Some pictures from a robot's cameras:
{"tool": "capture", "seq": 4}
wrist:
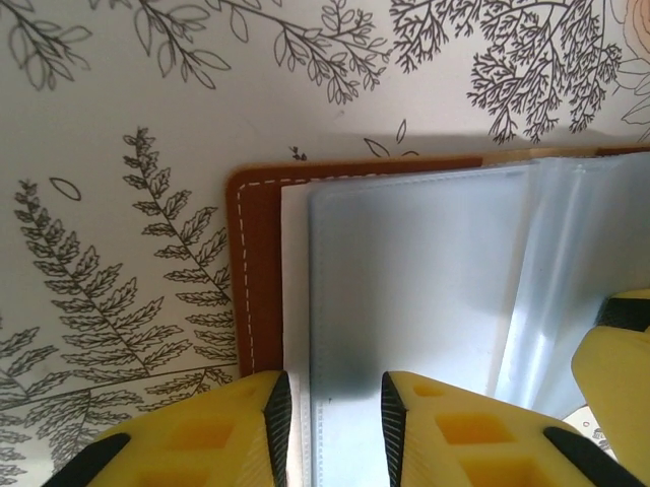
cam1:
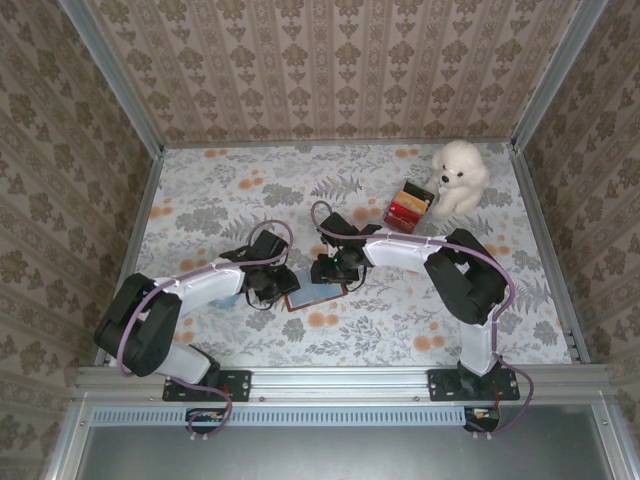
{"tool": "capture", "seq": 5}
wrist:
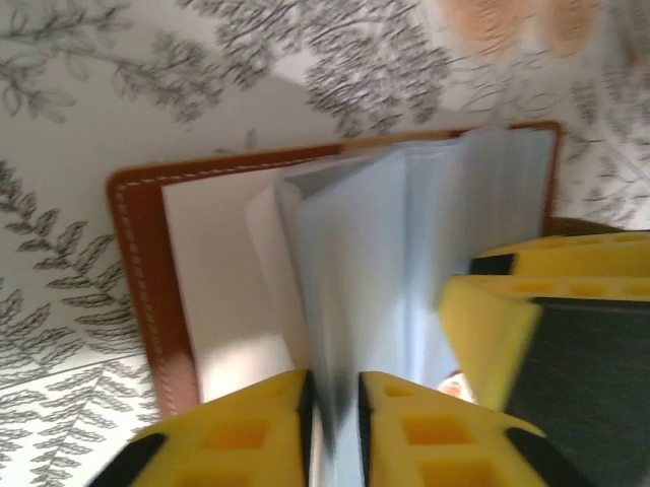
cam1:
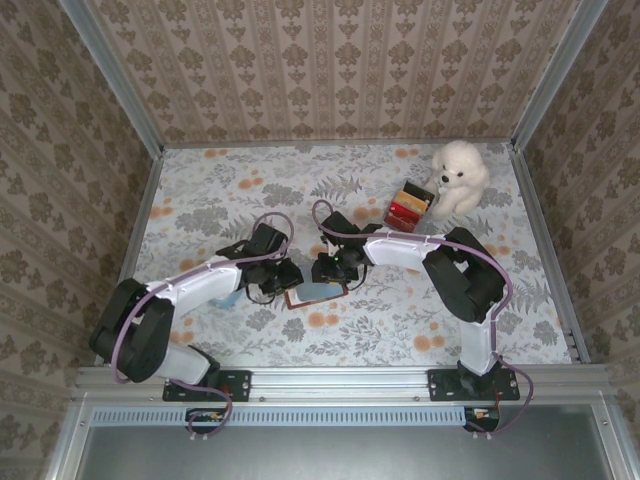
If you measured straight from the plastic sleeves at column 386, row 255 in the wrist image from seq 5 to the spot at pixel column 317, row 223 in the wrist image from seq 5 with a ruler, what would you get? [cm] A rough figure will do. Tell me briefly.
About 3 centimetres apart.
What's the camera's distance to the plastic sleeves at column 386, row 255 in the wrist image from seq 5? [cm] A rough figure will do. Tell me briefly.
I'd say 12 centimetres.
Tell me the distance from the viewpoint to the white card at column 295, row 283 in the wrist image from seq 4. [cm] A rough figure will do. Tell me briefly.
I'd estimate 9 centimetres.
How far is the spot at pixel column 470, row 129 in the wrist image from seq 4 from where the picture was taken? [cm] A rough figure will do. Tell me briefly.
Estimated at 9 centimetres.
